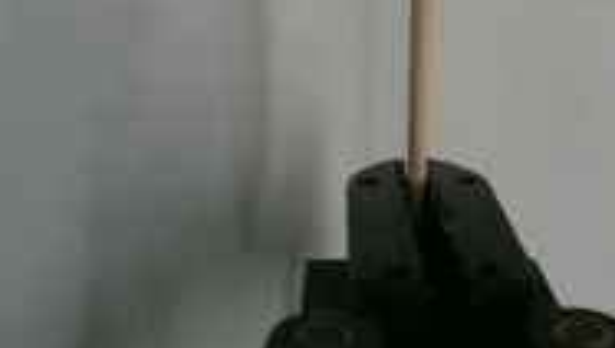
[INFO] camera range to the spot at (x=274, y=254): 11.2 cm.
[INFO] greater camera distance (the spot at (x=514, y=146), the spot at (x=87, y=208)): The spot at (x=514, y=146).
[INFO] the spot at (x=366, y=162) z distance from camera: 12.3 cm.
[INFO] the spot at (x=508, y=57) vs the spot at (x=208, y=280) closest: The spot at (x=208, y=280).
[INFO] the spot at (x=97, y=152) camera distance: 9.4 cm.
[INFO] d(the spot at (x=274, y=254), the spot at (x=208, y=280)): 1.2 cm.
